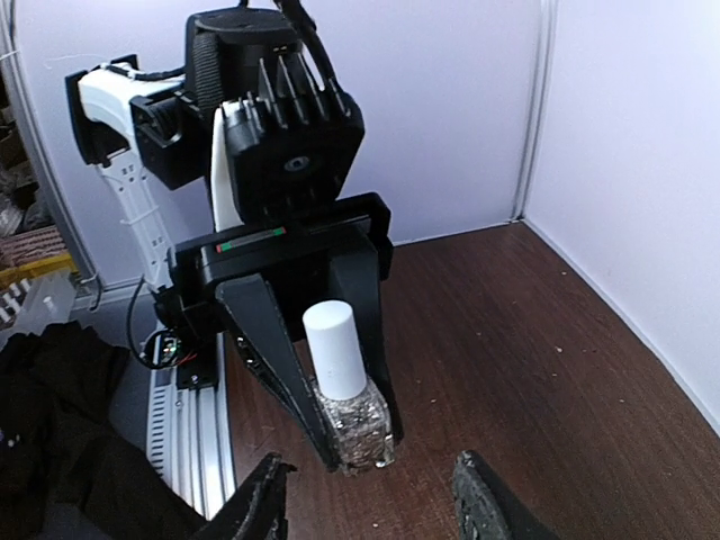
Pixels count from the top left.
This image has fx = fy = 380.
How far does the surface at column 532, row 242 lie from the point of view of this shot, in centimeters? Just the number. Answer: 81.0
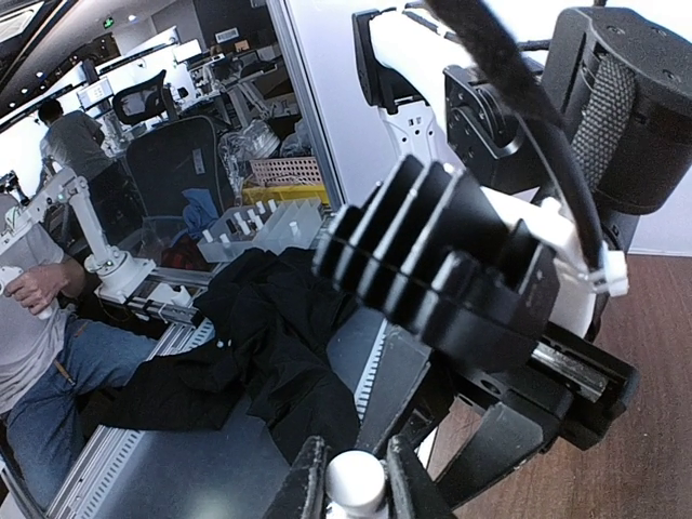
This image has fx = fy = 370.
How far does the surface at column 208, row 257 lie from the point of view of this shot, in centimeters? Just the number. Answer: 87.2
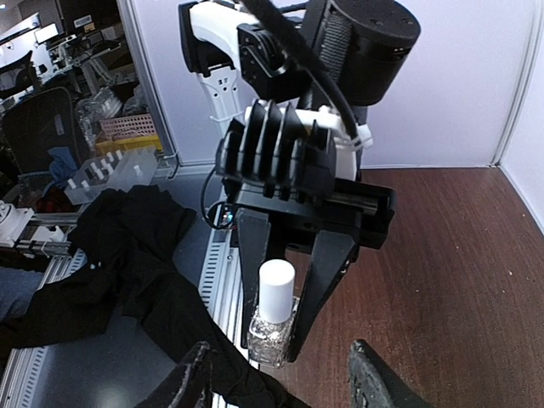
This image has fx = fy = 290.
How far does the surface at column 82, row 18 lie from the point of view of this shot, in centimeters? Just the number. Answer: 52.2
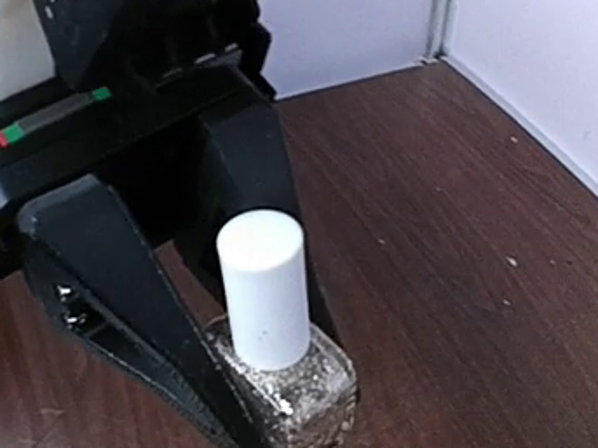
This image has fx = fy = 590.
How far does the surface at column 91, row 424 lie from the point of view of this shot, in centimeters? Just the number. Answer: 45.6
